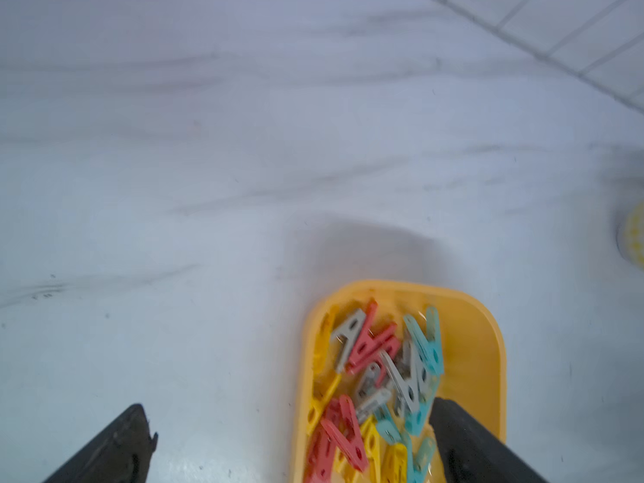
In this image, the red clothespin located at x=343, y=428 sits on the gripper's right.
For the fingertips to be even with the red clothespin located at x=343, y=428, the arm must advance 0.087 m.
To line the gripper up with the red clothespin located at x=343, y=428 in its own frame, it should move 0.052 m right and 0.142 m down.
